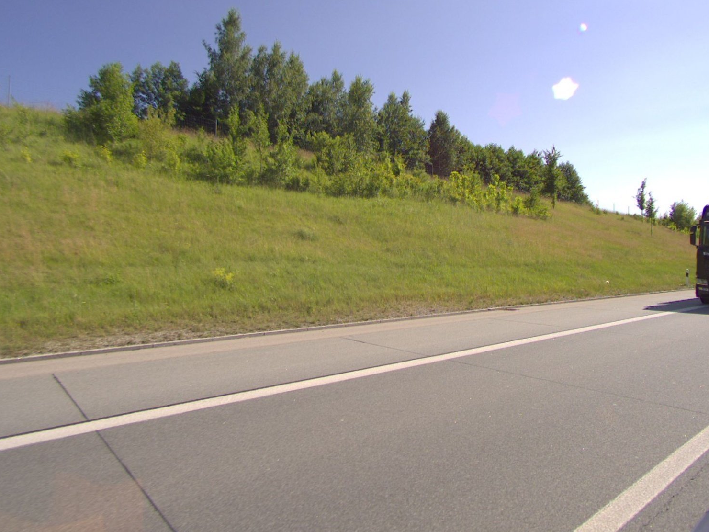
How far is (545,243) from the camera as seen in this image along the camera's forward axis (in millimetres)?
29542

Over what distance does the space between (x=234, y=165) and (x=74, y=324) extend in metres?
13.4

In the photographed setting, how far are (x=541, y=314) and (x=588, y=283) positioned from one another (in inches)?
450

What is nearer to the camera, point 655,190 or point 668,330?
point 668,330

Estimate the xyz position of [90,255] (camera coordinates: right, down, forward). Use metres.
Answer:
(-6.53, -0.24, 11.77)

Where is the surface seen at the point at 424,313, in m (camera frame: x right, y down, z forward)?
(1.98, 1.30, 13.43)

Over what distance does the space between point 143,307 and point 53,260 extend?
280 cm

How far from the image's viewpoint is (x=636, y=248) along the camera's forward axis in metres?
38.8

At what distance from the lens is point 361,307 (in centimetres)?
1318

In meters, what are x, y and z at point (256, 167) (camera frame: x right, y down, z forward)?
(-4.56, -4.45, 22.15)

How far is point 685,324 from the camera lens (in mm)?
11060

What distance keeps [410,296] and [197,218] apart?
7.64m

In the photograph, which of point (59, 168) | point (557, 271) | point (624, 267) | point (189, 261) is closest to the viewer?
point (189, 261)

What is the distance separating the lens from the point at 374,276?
51.0 ft

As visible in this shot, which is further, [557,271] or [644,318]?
[557,271]

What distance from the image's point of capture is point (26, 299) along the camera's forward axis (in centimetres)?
940

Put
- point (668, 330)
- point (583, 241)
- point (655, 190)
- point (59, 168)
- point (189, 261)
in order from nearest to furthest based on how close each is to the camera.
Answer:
1. point (668, 330)
2. point (189, 261)
3. point (59, 168)
4. point (583, 241)
5. point (655, 190)

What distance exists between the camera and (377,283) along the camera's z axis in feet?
49.6

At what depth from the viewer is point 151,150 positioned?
66.5ft

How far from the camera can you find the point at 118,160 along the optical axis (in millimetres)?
19001

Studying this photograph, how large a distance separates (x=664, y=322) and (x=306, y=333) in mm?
8693

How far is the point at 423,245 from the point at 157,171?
11.5 meters

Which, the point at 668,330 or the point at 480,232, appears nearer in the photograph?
the point at 668,330
